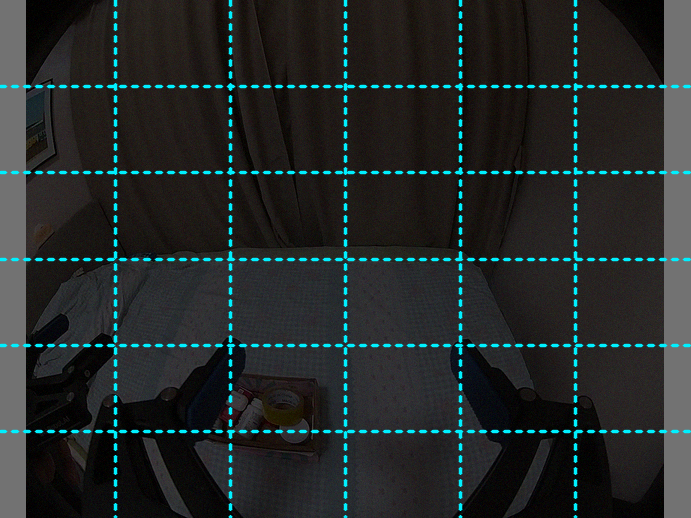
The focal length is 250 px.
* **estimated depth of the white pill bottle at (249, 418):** 456 mm
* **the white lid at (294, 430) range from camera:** 441 mm
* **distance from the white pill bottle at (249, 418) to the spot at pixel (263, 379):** 108 mm
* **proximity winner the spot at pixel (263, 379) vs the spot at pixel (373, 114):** the spot at pixel (263, 379)
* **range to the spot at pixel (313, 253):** 979 mm
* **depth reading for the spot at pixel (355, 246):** 1031 mm
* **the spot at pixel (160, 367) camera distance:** 563 mm
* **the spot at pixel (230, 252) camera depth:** 1008 mm
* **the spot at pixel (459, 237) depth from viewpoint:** 1005 mm
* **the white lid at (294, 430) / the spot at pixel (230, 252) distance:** 821 mm
